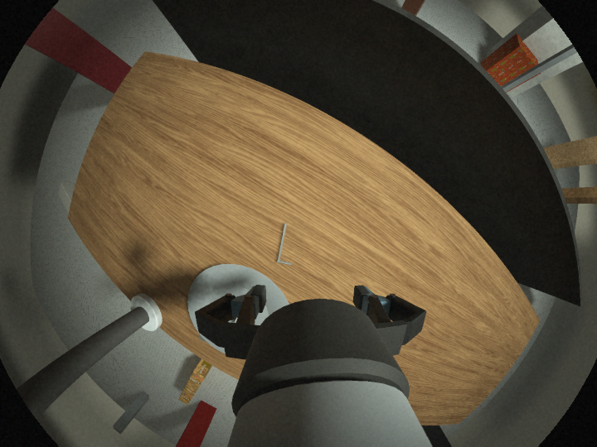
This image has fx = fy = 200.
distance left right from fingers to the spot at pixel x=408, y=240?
right 18.4 centimetres
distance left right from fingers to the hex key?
left 3.9 centimetres
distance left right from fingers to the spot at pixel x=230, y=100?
left 13.8 centimetres
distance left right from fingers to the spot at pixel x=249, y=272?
left 9.1 centimetres
